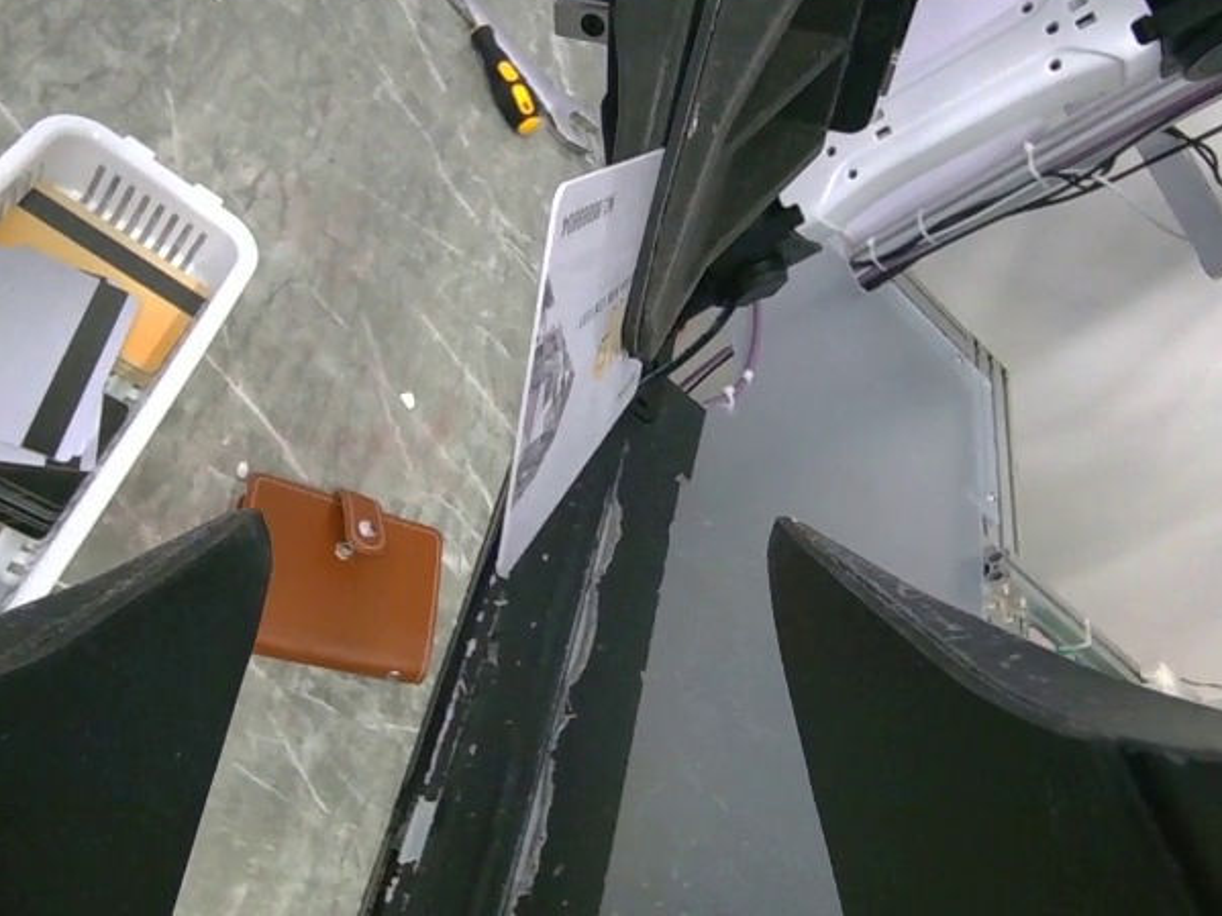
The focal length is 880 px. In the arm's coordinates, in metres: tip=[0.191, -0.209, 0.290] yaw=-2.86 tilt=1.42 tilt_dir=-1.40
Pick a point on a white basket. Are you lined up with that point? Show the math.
White basket: pixel (68, 151)
Where the gripper would land if it went straight down: (127, 742)
Offset right in the image ~ -0.089 m
Offset up in the image ~ 0.237 m
Image right, in the arm's axes = (cos(yaw), sin(yaw)) = (cos(-2.86), sin(-2.86)) = (-0.961, -0.278)
Image up, in the arm's axes = (-sin(yaw), cos(yaw)) = (0.278, -0.961)
Move = offset right * image right + offset up * image up = -0.089 * (-0.961, -0.278) + 0.237 * (0.278, -0.961) = (0.151, -0.203) m
New position = tip + move = (0.191, -0.209) + (0.151, -0.203) = (0.342, -0.412) m
Length of the move = sqrt(0.151**2 + (-0.203)**2) = 0.253 m
Lined up (within 0.02 m)? 0.253 >= 0.02, so no
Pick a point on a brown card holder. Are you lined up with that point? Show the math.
Brown card holder: pixel (351, 600)
Where the gripper would land if it went straight down: (127, 742)
Offset right in the image ~ 0.083 m
Offset up in the image ~ 0.073 m
Image right, in the arm's axes = (cos(yaw), sin(yaw)) = (cos(-2.86), sin(-2.86)) = (-0.961, -0.278)
Image up, in the arm's axes = (-sin(yaw), cos(yaw)) = (0.278, -0.961)
Move = offset right * image right + offset up * image up = 0.083 * (-0.961, -0.278) + 0.073 * (0.278, -0.961) = (-0.059, -0.093) m
New position = tip + move = (0.191, -0.209) + (-0.059, -0.093) = (0.132, -0.302) m
Length of the move = sqrt((-0.059)**2 + (-0.093)**2) = 0.110 m
Lined up (within 0.02 m)? 0.110 >= 0.02, so no
